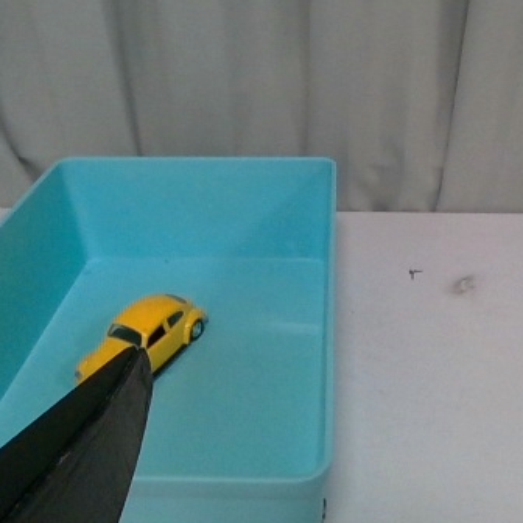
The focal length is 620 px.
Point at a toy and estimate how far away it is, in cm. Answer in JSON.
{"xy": [161, 324], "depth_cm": 42.7}
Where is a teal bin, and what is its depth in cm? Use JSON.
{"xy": [53, 308], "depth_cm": 50.2}
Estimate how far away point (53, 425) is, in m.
0.079
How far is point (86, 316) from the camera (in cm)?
50.2
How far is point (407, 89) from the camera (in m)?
0.530
